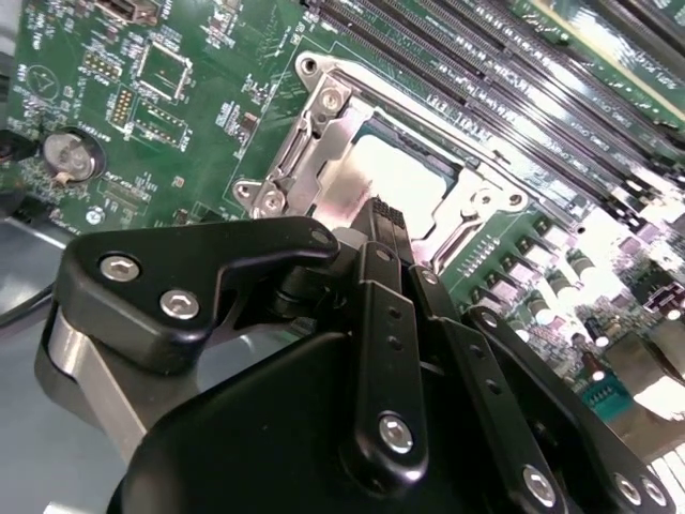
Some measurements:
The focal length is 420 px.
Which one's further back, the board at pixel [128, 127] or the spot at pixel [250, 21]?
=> The farther one is the board at pixel [128, 127].
